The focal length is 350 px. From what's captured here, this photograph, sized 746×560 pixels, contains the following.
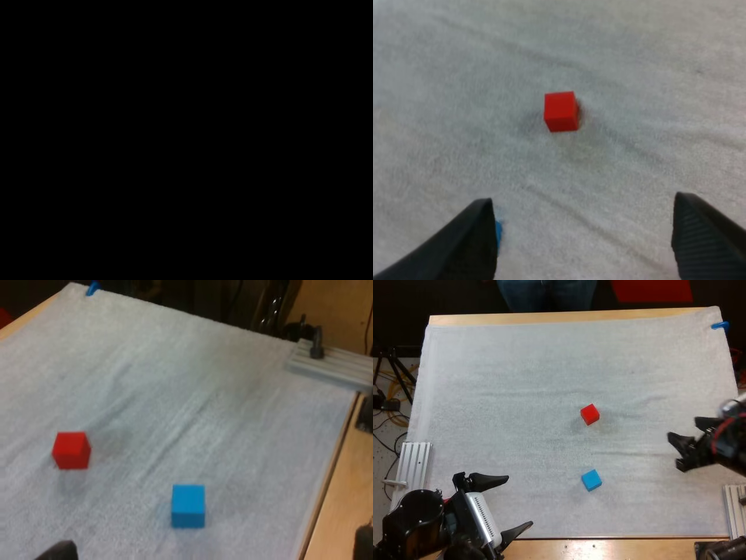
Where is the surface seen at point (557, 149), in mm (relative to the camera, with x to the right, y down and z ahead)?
(-8, 6, 475)

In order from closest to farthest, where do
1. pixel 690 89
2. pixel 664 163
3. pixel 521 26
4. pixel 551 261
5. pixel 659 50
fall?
1. pixel 551 261
2. pixel 664 163
3. pixel 690 89
4. pixel 659 50
5. pixel 521 26

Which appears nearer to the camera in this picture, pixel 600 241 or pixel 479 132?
pixel 600 241

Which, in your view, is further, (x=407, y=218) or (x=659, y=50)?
(x=659, y=50)

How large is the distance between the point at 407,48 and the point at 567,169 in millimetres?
369

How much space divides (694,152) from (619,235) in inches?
5.52

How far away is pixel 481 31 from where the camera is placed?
1.974ft

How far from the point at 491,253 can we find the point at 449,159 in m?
0.411

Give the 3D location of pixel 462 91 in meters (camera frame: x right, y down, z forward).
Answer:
(-0.156, -0.083, 0.549)

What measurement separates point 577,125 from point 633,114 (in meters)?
0.076

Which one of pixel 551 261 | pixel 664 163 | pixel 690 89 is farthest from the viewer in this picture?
pixel 690 89

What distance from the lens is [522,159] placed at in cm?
47.7

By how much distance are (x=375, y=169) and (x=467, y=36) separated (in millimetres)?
260

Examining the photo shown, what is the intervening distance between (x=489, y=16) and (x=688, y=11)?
325 millimetres

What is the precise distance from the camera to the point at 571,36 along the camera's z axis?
563mm

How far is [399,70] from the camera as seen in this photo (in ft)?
1.941

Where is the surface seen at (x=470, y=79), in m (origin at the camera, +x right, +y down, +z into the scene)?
(-0.146, -0.104, 0.557)

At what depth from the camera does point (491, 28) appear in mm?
600

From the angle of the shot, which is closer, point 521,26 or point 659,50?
point 659,50

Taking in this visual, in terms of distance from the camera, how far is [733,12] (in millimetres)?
529

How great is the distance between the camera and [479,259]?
9.9 cm

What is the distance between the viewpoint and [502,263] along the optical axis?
0.420m

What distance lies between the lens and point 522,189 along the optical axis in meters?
0.458
